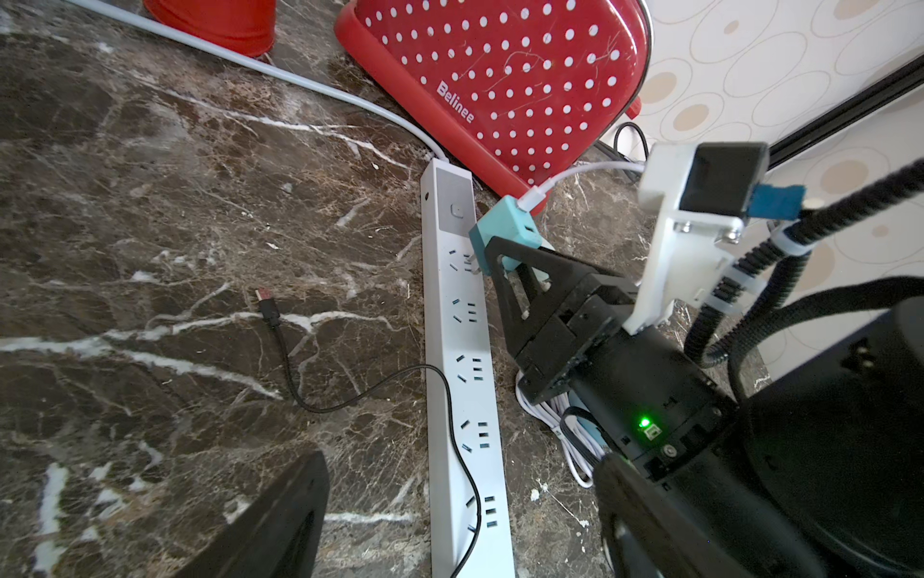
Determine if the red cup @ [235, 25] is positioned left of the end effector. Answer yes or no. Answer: Yes
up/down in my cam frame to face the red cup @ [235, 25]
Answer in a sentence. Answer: To be aimed dead at the red cup @ [235, 25], I should move in my camera view up.
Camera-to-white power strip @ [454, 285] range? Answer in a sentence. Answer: From the viewpoint of this photo, the white power strip @ [454, 285] is 257 mm away.
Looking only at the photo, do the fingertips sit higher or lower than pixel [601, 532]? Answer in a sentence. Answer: In the photo, the fingertips appear higher than pixel [601, 532].
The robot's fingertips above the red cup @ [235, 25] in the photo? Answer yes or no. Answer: No.
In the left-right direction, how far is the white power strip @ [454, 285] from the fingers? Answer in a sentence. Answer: Measured left/right from the fingertips, the white power strip @ [454, 285] sits 3 mm left.
